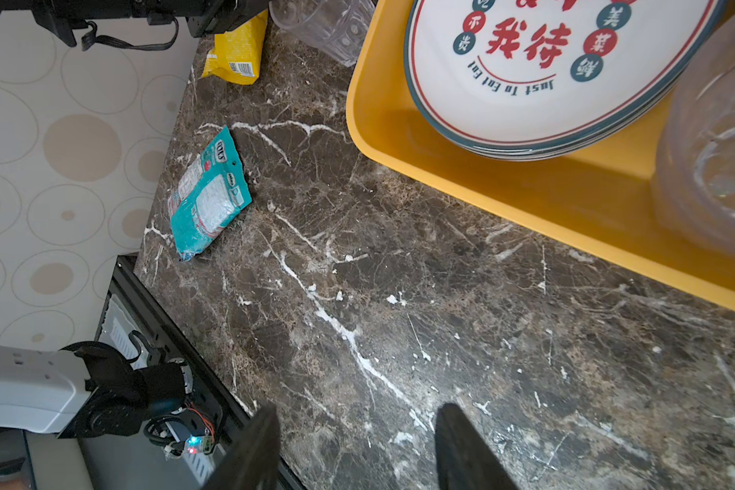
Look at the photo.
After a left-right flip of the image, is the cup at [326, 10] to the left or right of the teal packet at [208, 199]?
left
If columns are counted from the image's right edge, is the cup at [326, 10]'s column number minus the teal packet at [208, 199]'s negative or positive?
negative
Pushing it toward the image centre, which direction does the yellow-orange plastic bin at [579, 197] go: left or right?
left
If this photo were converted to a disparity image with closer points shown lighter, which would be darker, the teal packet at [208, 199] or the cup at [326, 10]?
the teal packet
